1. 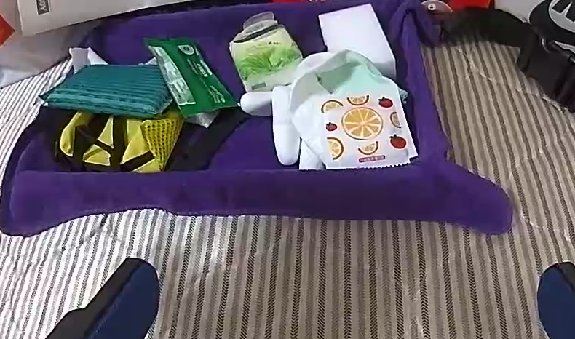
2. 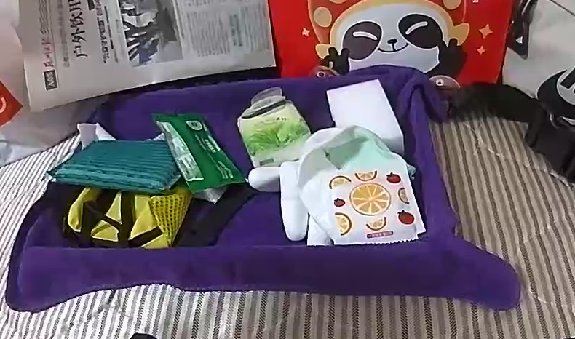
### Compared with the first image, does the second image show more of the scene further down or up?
Up

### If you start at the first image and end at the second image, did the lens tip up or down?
Up

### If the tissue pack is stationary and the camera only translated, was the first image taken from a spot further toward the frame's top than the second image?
No

